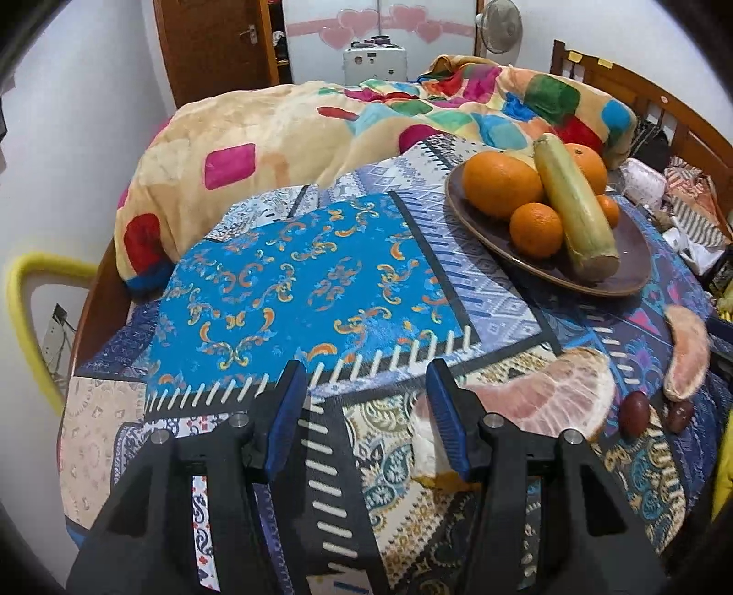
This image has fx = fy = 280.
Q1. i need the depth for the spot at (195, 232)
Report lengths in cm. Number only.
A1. 38.7

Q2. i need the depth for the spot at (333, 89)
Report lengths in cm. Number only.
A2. 64.5

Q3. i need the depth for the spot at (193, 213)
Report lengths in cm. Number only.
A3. 38.2

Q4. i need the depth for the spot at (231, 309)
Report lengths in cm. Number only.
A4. 16.6

